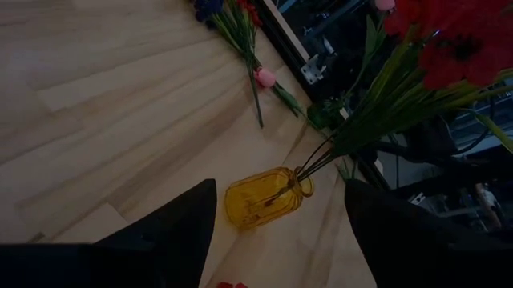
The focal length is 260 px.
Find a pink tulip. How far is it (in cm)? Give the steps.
Position in the image: (264, 76)
Edge pixels: (257, 69), (272, 85)
Apparent span = sqrt((272 - 257)**2 + (85 - 69)**2) = 22 px
Physical span ~ 4.3 cm
Depth = focal length * physical span / apparent span = 260 * 4.3 / 22 = 50.8 cm
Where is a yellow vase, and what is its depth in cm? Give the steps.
Position in the image: (264, 196)
Edge pixels: (260, 173), (277, 217)
Apparent span = sqrt((277 - 260)**2 + (217 - 173)**2) = 47 px
Physical span ~ 5.6 cm
Depth = focal length * physical span / apparent span = 260 * 5.6 / 47 = 31.0 cm
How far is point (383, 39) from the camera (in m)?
0.561
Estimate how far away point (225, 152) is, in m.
0.383
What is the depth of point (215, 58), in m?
0.456
